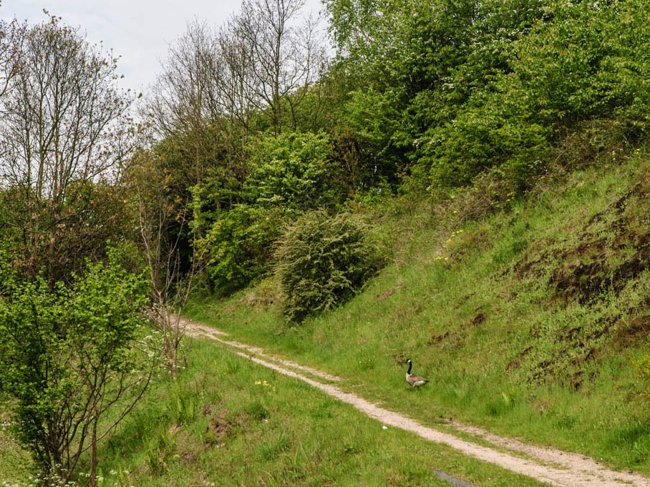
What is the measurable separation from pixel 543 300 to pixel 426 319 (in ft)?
12.5

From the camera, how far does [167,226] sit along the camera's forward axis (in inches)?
779

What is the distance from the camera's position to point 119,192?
2186cm

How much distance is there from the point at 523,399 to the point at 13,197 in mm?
18357

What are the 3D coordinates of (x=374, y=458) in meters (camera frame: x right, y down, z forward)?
(0.80, 3.53, 9.25)

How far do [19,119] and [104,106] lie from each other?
10.0 feet

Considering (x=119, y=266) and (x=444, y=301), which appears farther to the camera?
(x=444, y=301)

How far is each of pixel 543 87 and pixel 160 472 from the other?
1685 cm

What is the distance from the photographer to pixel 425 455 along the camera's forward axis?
9.03 m

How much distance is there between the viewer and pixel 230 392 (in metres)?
13.8

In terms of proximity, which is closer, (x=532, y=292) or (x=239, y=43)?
(x=532, y=292)

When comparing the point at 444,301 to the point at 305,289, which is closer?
the point at 444,301

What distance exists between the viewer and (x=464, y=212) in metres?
20.8

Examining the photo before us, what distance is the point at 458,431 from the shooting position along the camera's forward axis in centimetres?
1090

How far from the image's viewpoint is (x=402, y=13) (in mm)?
29641

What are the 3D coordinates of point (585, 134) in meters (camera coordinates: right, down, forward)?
(8.79, -3.68, 19.06)

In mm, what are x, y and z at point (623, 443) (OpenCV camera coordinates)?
(4587, 3065, 8654)

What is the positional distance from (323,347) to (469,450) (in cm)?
945

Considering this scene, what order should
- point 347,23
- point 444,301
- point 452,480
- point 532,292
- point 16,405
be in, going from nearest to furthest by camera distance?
point 452,480, point 16,405, point 532,292, point 444,301, point 347,23

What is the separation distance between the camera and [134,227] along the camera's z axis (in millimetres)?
21465

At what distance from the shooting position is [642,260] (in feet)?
40.4

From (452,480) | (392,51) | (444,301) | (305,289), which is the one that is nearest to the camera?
(452,480)

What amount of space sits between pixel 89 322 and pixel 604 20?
18.4m
